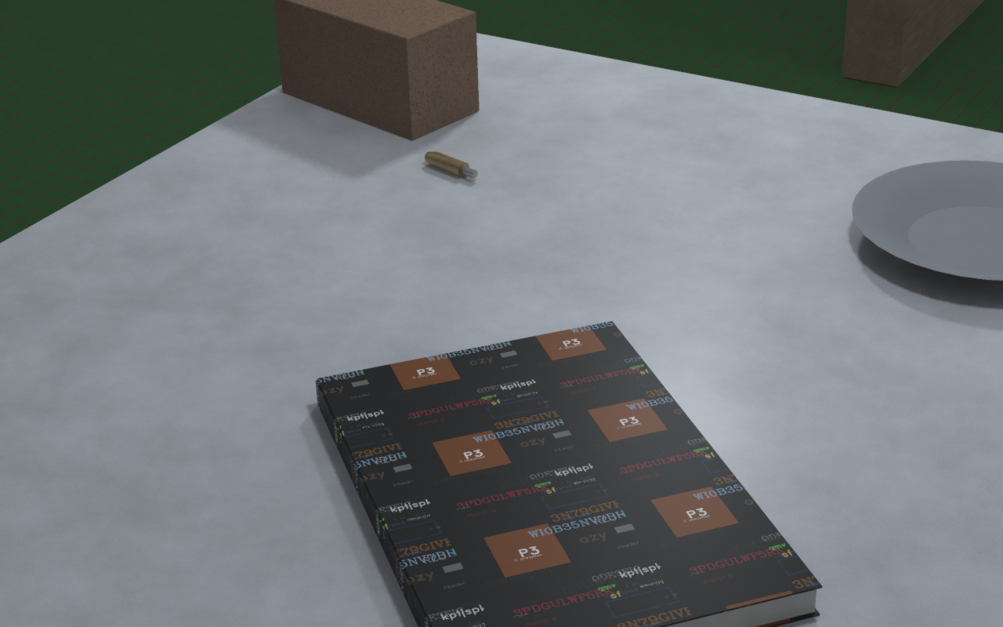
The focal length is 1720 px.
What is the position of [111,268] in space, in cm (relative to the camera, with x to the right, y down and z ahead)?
(-23.8, -2.8, 105.3)

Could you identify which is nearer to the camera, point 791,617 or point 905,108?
point 791,617

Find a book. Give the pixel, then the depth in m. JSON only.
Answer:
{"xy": [556, 492], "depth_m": 0.811}

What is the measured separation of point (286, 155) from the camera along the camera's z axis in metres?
1.190

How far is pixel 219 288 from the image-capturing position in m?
1.028

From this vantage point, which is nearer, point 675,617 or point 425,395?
point 675,617

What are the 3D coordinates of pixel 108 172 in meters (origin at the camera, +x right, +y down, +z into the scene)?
(-0.658, -0.237, 2.882)

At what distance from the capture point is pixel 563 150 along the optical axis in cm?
118.6

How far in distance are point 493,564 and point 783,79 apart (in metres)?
2.504

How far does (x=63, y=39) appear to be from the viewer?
3430 mm

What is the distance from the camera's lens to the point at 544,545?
0.777 meters

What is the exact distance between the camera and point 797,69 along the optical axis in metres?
3.195

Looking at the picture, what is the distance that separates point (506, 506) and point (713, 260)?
0.296 meters

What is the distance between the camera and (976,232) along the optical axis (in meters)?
1.056

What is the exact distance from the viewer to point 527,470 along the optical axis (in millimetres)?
828

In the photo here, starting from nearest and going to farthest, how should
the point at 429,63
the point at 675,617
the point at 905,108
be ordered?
1. the point at 675,617
2. the point at 429,63
3. the point at 905,108

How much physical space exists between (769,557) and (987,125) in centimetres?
234.5

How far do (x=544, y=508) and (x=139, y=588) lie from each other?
188 mm

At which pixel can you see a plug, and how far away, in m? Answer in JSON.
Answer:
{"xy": [450, 164], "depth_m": 1.150}
